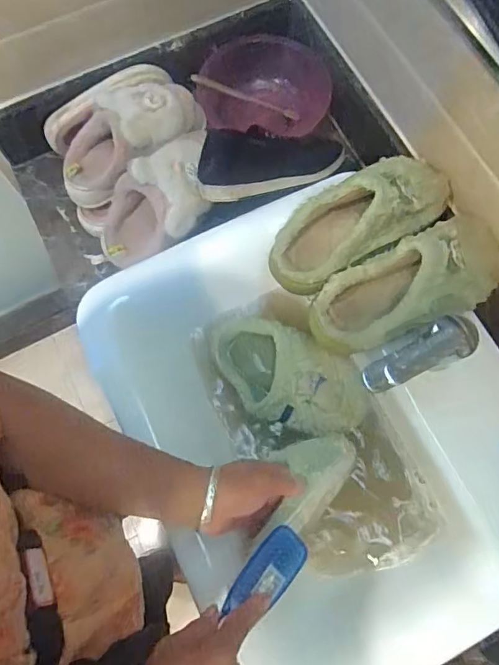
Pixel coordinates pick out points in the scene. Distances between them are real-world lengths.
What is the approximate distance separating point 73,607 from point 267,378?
1.138 feet

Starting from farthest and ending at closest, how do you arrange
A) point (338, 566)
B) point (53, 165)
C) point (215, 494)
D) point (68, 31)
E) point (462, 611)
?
point (53, 165) > point (68, 31) > point (338, 566) > point (462, 611) > point (215, 494)

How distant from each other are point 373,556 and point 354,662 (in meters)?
0.11

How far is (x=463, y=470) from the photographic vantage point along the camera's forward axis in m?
0.56

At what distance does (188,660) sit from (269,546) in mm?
122

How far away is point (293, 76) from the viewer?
0.75 metres

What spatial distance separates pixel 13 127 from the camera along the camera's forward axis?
0.69 metres

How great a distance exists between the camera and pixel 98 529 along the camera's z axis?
406 millimetres

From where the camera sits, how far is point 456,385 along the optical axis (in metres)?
0.56

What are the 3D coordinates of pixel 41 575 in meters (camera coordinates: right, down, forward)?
(-0.138, 0.161, 0.324)

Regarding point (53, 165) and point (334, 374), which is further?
point (53, 165)

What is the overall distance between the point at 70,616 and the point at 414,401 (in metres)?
0.41

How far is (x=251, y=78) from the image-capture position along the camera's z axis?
76.6cm

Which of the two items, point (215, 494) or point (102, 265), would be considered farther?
point (102, 265)

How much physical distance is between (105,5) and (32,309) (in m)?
0.75

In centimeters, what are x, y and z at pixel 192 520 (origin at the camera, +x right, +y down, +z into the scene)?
(-5.0, 16.5, 43.0)

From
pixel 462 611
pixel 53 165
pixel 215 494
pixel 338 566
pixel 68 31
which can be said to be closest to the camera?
pixel 215 494

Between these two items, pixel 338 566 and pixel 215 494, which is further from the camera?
pixel 338 566

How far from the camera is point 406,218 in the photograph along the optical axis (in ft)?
1.91

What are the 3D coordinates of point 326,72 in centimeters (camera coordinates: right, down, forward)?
(11.5, -38.8, 73.3)

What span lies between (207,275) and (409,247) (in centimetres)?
25.2

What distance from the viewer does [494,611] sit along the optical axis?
499mm

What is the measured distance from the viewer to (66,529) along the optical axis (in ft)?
1.24
